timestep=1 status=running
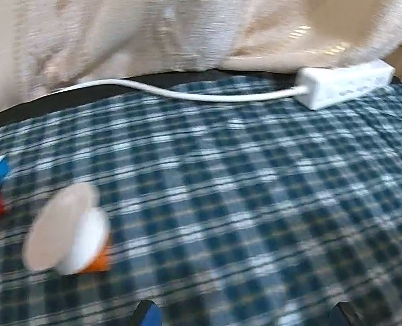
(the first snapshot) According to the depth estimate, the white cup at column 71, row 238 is 16.7 cm from the camera.
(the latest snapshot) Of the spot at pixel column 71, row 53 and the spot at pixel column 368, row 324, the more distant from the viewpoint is the spot at pixel column 71, row 53.
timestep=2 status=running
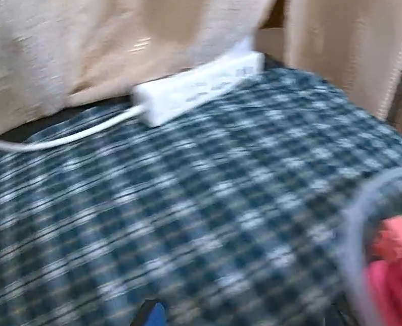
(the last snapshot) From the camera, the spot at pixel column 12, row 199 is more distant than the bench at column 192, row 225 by 3.8 cm.
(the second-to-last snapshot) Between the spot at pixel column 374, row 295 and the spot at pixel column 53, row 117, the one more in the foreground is the spot at pixel column 374, row 295.
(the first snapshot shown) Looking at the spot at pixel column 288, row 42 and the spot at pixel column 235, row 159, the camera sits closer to the spot at pixel column 235, row 159.
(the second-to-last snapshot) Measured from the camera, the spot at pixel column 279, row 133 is 30.4 cm away.
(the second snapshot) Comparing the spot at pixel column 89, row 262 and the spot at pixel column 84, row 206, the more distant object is the spot at pixel column 84, row 206.
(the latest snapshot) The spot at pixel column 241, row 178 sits 26.9 cm from the camera.
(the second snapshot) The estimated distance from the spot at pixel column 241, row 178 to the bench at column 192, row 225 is 6.6 cm.
